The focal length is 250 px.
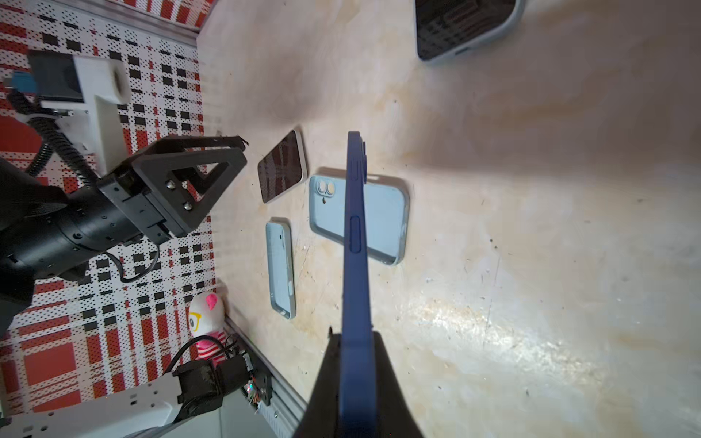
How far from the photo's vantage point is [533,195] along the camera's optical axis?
0.523 ft

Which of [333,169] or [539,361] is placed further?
[333,169]

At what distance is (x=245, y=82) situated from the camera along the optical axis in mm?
464

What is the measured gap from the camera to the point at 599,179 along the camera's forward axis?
13.7 centimetres

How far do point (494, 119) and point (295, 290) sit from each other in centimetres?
34.7

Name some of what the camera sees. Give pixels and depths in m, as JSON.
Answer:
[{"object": "dark blue phone", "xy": [354, 212], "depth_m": 0.095}]

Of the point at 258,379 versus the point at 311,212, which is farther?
the point at 258,379

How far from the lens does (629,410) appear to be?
13.6cm

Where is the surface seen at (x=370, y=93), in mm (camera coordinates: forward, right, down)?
(248, 15, -113)

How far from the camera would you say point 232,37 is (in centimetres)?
48.7

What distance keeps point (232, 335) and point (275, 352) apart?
232mm

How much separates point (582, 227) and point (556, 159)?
4.1 centimetres

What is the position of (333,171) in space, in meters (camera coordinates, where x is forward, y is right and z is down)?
(0.301, -0.026, -0.049)

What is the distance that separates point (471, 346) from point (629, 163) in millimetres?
152

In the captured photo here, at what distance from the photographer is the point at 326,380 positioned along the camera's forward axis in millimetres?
70

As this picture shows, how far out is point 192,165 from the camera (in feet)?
0.701

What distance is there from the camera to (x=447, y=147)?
0.645 ft

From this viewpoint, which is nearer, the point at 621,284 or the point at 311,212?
the point at 621,284
